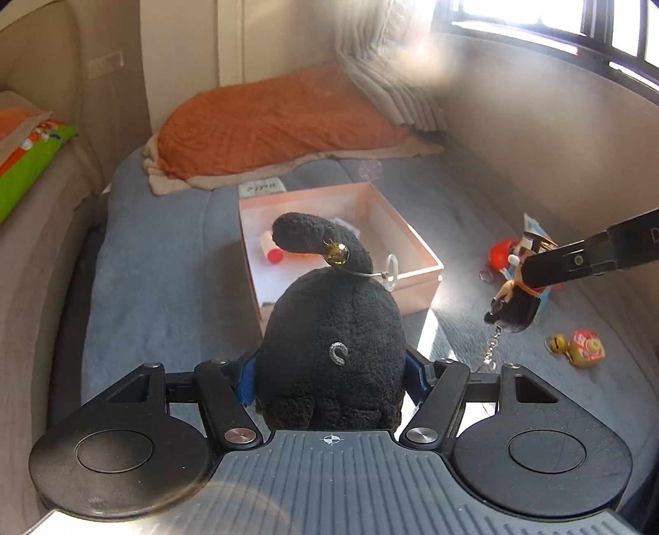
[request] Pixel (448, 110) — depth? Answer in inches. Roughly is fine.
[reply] around 28 inches
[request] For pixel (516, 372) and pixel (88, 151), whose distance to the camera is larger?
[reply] pixel (88, 151)
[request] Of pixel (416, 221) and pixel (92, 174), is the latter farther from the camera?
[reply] yes
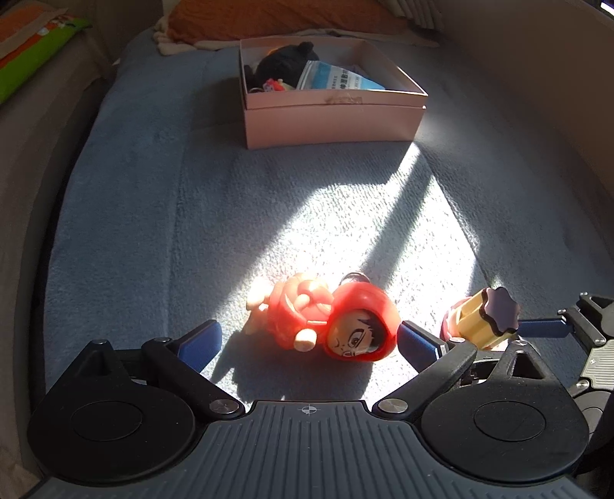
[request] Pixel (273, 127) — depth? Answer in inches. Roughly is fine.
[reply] around 11 inches
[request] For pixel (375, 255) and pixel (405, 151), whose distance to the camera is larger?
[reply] pixel (405, 151)
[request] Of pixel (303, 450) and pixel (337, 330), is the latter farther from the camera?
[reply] yes
